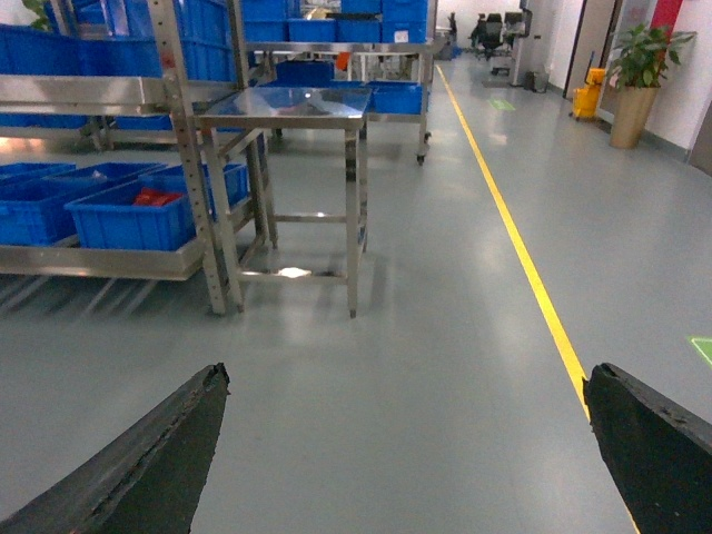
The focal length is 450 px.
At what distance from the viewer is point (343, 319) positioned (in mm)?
1792

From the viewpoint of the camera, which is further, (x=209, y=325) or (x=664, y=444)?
(x=209, y=325)

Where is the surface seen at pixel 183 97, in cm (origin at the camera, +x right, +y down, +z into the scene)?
(-54.6, -54.8, 135.7)

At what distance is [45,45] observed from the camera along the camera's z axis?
1.52 meters

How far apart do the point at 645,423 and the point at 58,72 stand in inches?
80.14

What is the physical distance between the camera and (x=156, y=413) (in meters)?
0.08

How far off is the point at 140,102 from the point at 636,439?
1.43 meters

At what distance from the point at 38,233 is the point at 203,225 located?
584 millimetres

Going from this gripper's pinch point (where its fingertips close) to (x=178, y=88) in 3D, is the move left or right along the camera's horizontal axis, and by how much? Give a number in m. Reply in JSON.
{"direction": "left", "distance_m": 0.561}

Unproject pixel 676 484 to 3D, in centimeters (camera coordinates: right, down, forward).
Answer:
(5.4, 3.6, 7.6)

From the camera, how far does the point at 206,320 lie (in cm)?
178.5

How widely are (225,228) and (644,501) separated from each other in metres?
1.66

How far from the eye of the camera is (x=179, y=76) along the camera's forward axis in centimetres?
132.8

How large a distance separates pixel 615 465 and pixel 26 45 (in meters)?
1.94

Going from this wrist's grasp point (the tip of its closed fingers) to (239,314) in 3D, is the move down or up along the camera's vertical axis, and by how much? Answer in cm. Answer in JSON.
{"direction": "down", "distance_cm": 13.1}

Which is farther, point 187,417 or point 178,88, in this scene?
point 178,88

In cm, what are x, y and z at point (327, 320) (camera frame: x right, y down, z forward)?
(-13.8, 17.7, 178.4)

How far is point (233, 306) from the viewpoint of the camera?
186.6 cm

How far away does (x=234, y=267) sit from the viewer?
1720 mm

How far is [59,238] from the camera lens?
1.63 meters

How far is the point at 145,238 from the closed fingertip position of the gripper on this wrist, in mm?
1612

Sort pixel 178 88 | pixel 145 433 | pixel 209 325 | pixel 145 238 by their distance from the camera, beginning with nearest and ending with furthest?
pixel 145 433 < pixel 178 88 < pixel 145 238 < pixel 209 325

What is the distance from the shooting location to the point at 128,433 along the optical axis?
7.4 cm

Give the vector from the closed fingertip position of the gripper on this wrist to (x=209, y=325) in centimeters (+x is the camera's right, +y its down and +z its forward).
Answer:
(-60.8, 16.9, 165.4)

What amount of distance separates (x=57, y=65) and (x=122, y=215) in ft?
2.05

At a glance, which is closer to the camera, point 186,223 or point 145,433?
point 145,433

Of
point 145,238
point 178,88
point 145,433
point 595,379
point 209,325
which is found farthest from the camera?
point 209,325
